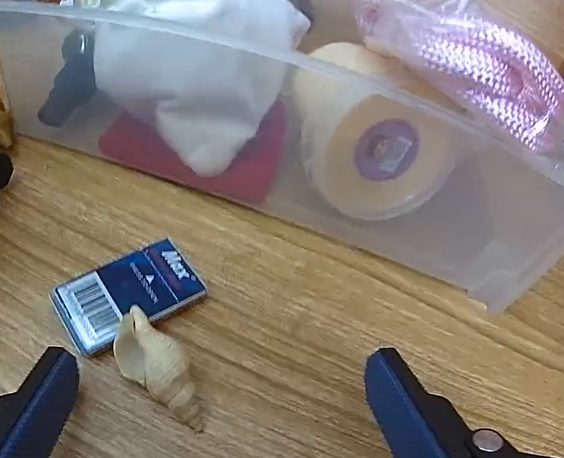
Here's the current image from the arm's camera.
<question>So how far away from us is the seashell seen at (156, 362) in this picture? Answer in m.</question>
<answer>It's roughly 0.112 m from the lens.</answer>
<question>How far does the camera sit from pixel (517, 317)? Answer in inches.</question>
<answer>It's roughly 7.1 in from the lens.</answer>
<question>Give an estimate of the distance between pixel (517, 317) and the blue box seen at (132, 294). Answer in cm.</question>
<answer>~17.4 cm</answer>
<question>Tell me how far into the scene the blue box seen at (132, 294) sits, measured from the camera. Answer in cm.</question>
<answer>Close to 13.2 cm.</answer>
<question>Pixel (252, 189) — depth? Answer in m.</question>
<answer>Maybe 0.170 m.</answer>
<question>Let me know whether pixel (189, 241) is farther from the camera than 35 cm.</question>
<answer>no</answer>
